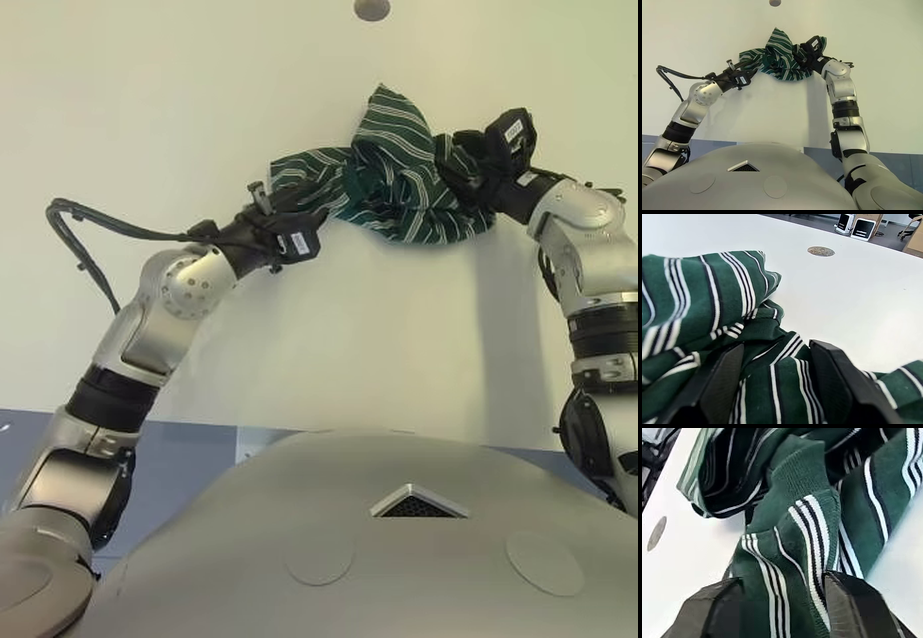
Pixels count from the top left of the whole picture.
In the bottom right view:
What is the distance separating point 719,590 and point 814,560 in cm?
5.6

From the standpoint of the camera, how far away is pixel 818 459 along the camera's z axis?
14.6 cm

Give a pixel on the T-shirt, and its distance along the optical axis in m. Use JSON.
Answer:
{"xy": [782, 566], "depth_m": 0.136}

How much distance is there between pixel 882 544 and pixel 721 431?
0.13 metres

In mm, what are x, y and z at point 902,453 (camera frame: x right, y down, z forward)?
(55, -36, 144)

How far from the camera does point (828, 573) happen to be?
0.10 metres

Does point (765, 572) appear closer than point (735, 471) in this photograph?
Yes

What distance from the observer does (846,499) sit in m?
0.15

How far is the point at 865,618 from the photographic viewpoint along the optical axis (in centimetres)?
6.6

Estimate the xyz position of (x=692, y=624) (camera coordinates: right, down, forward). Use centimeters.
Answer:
(-2.2, 2.2, 6.5)

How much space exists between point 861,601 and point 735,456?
6.67 inches

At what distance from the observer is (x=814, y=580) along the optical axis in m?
0.12

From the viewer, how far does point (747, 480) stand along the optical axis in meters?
0.22

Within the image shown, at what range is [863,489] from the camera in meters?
0.14

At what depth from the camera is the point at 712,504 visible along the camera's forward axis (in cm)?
23.1

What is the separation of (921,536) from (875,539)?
20 mm
